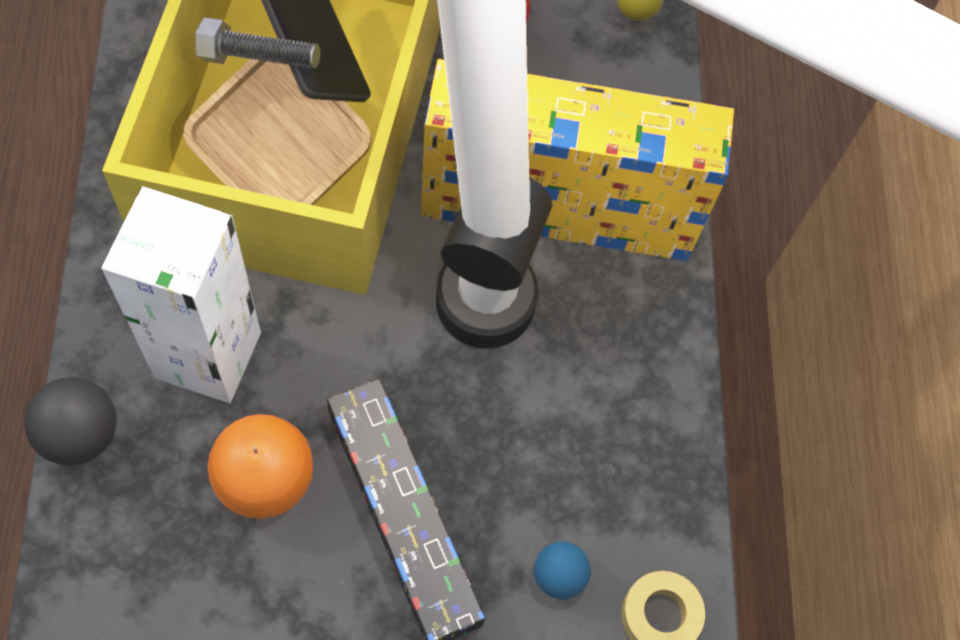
Query: Find the distance between the point at (413,589) and the box at (405,513).
(A) 5.7 cm
(B) 9.4 cm
(C) 3.4 cm
(D) 15.6 cm
Result: A
Query: Give me the depth of the ball at (70,421).
(A) 173.5 cm
(B) 94.2 cm
(C) 51.1 cm
(D) 27.8 cm
Result: B
Query: How far does the camera sit from the box at (405,513)?
(A) 191.4 cm
(B) 96.0 cm
Result: B
